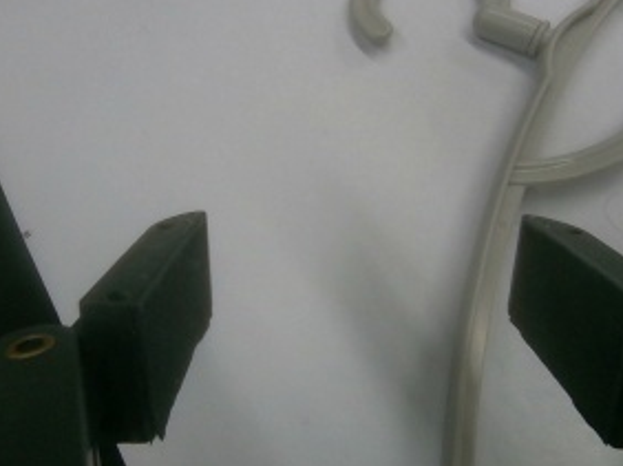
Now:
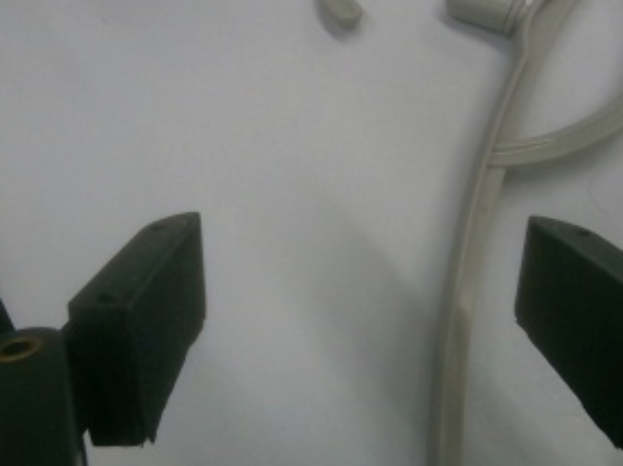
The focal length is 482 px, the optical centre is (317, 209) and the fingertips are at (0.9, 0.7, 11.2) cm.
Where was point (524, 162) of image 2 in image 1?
[544, 180]
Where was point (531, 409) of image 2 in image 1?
[541, 414]
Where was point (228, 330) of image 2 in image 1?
[239, 327]
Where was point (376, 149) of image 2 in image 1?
[401, 161]
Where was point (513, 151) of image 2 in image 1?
[533, 169]
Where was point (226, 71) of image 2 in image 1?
[259, 81]
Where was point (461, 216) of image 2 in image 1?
[481, 228]
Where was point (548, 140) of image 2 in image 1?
[568, 160]
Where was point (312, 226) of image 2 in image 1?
[336, 230]
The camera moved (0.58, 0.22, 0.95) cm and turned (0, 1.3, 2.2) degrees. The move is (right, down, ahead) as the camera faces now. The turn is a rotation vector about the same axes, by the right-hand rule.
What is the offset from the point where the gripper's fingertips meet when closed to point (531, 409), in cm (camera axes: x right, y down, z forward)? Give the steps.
Same point in image 1: (541, 414)
Lens distortion: small
Corrected for the turn = (541, 414) rotated by (0, -1.3, -2.2) degrees = (535, 403)
Disparity in y = 403 - 409 = -6 px, too small to triangulate
Depth ~ 13.4 cm
Right of the camera = (x - centre x) * depth / focal length = (531 - 317) * 13.4 / 482 = 5.9 cm
Down from the camera = (y - centre y) * depth / focal length = (409 - 209) * 13.4 / 482 = 5.6 cm
Offset = (right, down, depth) - fingertips = (5.9, 5.6, 13.4) - (0.9, 0.7, 11.2) = (5.0, 4.9, 2.2) cm
Between the fingers? no
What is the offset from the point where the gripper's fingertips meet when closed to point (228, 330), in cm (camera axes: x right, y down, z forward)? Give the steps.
Same point in image 1: (239, 327)
Lens distortion: small
Corrected for the turn = (239, 327) rotated by (0, -1.3, -2.2) degrees = (232, 331)
Disparity in x = 232 - 228 = 4 px, too small to triangulate
Depth ~ 15.2 cm
Right of the camera = (x - centre x) * depth / focal length = (228 - 317) * 15.2 / 482 = -2.8 cm
Down from the camera = (y - centre y) * depth / focal length = (330 - 209) * 15.2 / 482 = 3.8 cm
Offset = (right, down, depth) - fingertips = (-2.8, 3.8, 15.2) - (0.9, 0.7, 11.2) = (-3.7, 3.1, 4.0) cm
Between the fingers? no
